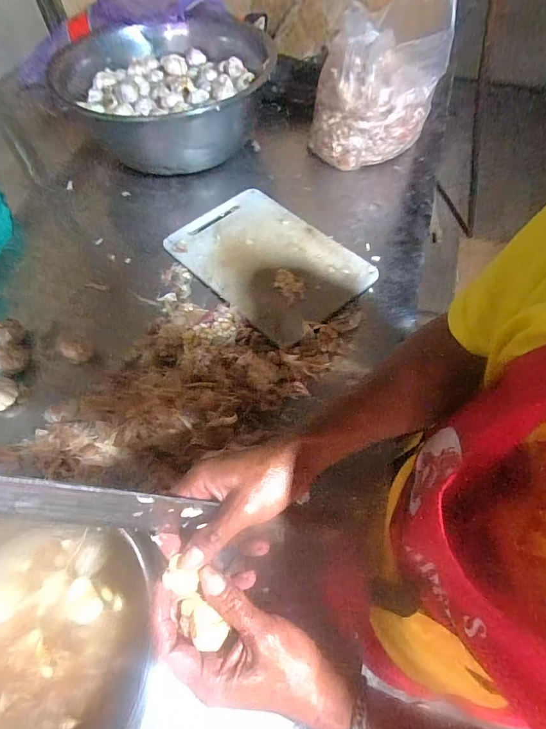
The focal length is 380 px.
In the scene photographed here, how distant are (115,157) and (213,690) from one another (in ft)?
2.939

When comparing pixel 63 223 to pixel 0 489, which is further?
pixel 63 223

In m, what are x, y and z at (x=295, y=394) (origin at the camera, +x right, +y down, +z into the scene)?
(0.034, 0.045, 0.558)

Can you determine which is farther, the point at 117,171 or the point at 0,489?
the point at 117,171

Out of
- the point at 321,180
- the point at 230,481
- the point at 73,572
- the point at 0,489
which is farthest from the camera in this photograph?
the point at 321,180

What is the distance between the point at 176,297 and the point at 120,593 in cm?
45.8

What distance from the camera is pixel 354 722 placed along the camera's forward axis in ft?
0.802

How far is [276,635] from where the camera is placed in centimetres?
25.9

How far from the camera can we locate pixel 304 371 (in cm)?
57.5

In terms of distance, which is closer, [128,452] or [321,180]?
[128,452]

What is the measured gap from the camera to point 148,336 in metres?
0.605

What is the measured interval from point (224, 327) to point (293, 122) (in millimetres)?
641

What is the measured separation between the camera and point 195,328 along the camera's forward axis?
59.7 cm

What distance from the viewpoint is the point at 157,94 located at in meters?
0.809

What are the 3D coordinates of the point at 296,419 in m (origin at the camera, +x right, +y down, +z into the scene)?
(0.034, 0.080, 0.546)

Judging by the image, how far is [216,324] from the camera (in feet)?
2.018

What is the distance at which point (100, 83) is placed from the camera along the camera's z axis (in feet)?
2.744

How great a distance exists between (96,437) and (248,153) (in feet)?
2.287

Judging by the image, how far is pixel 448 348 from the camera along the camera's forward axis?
604mm

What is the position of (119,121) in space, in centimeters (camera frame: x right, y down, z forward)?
(-27.5, -43.4, 69.9)

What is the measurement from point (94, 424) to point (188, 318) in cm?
22.5

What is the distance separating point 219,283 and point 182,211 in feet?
0.931

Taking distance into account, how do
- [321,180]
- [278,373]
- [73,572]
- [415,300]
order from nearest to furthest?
1. [73,572]
2. [278,373]
3. [415,300]
4. [321,180]
